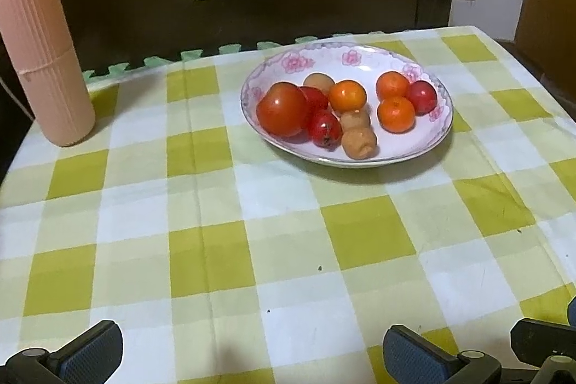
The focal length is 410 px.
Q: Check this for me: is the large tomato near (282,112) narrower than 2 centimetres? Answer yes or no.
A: No
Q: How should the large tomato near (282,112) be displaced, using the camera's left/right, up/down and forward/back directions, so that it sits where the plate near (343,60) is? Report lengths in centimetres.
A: Right: 7 centimetres, up: 8 centimetres, forward: 8 centimetres
